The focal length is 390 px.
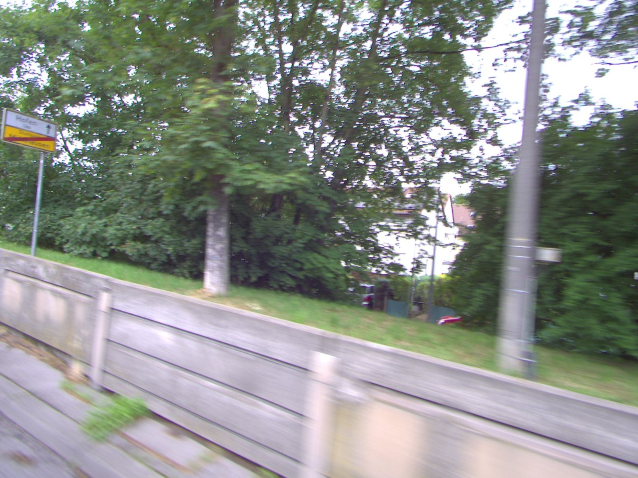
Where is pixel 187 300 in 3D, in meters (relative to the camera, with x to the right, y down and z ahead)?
(-2.18, 0.99, 6.44)

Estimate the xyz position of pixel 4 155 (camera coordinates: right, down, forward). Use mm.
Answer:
(-9419, -2402, 11648)

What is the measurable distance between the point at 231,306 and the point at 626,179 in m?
7.92

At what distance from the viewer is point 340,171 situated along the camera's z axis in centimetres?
1050

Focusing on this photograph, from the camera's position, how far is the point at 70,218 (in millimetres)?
11508

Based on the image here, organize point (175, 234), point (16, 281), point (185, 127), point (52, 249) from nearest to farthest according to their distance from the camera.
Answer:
1. point (16, 281)
2. point (185, 127)
3. point (175, 234)
4. point (52, 249)

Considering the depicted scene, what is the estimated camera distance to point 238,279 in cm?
1039

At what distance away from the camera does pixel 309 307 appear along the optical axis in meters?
6.99

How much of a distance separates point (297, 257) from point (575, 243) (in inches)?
228

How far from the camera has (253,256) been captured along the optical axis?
9347 mm

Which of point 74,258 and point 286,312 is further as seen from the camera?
point 74,258

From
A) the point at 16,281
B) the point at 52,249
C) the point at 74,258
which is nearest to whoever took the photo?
the point at 16,281

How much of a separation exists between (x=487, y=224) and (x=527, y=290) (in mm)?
4586

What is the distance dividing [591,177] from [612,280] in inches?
65.9

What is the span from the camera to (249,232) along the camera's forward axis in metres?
9.81

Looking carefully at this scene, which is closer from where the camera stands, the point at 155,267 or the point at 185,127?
the point at 185,127

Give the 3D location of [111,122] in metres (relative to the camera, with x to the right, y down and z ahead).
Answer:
(-5.94, -3.20, 11.18)

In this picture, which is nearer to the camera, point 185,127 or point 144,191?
point 185,127

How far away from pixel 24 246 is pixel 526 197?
12.0 metres

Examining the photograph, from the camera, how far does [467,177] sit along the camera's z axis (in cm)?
1110

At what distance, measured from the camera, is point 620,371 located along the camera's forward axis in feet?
18.7

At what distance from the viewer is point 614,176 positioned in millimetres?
6754

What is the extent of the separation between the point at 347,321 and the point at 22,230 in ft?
33.1
